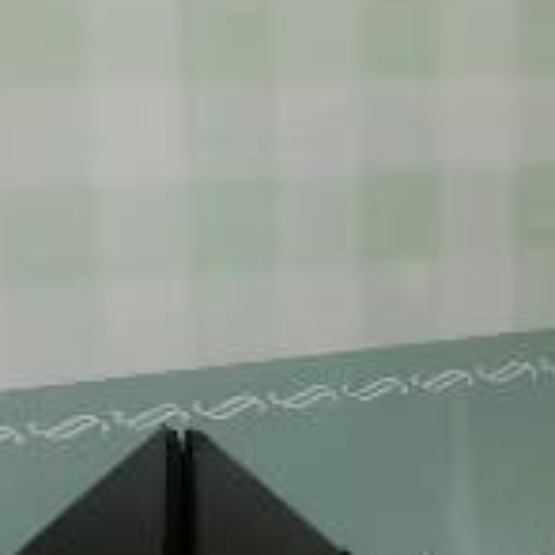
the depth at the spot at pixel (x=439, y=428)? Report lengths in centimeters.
The camera is 42.7 cm from the spot at pixel (x=439, y=428).
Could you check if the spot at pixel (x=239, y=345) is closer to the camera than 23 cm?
No.
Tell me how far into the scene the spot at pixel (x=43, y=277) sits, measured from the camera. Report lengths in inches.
I'd say 13.8 in.
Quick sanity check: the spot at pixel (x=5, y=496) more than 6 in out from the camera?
Yes.
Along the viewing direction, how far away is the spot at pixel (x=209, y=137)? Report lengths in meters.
Roughly 0.371 m from the viewpoint.
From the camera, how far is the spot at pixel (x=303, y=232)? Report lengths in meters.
Close to 0.391 m.
